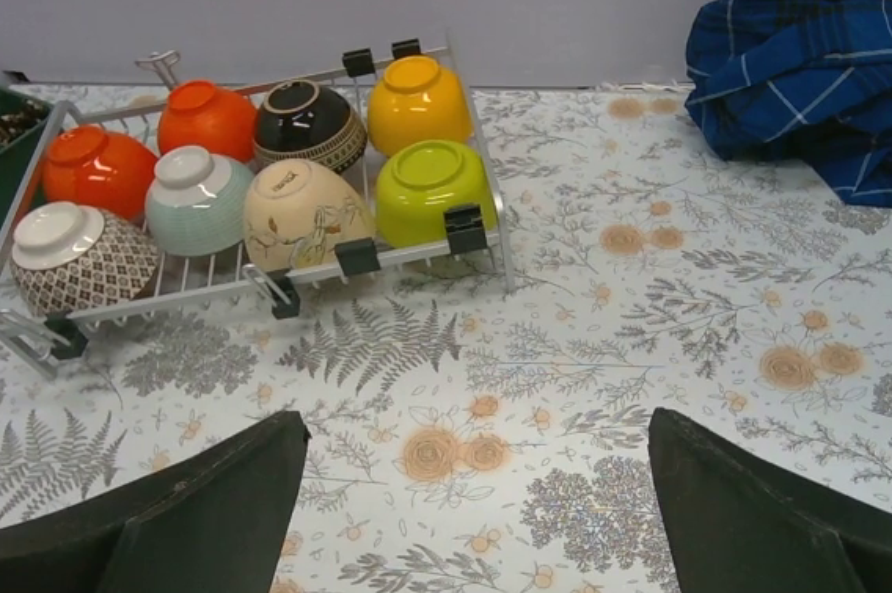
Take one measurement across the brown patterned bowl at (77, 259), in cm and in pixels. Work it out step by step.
Actual size ≈ 8.5 cm
Edges: (78, 206), (90, 307)
Apparent size = √((90 − 78)² + (307 − 206)²) = 102 px
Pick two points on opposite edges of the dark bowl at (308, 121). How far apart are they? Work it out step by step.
Actual size ≈ 9.7 cm
Edges: (258, 120), (365, 130)
Apparent size = √((365 − 258)² + (130 − 120)²) = 107 px
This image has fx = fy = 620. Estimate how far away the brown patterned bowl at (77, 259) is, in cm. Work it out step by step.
Distance from the camera = focal length × actual size ÷ apparent size = 620 × 8.5 ÷ 102 = 51.7 cm
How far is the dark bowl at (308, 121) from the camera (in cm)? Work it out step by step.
Distance from the camera = focal length × actual size ÷ apparent size = 620 × 9.7 ÷ 107 = 56.2 cm
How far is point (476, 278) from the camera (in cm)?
55.5
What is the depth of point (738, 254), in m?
0.539
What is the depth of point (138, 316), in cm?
57.0
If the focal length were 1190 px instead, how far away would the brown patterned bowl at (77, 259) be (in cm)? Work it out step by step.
Distance from the camera = focal length × actual size ÷ apparent size = 1190 × 8.5 ÷ 102 = 99.2 cm
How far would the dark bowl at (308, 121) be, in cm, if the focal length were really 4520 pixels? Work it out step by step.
Distance from the camera = focal length × actual size ÷ apparent size = 4520 × 9.7 ÷ 107 = 409.8 cm
